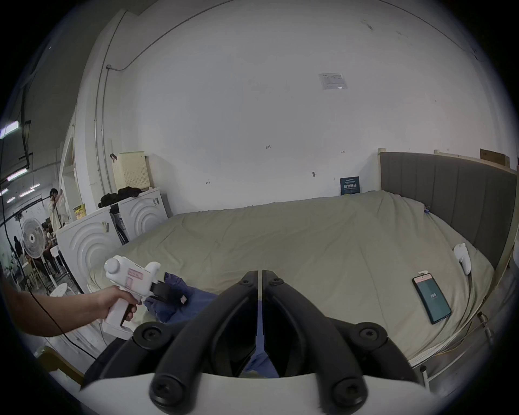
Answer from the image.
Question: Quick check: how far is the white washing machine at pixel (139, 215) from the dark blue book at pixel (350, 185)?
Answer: 1947 millimetres.

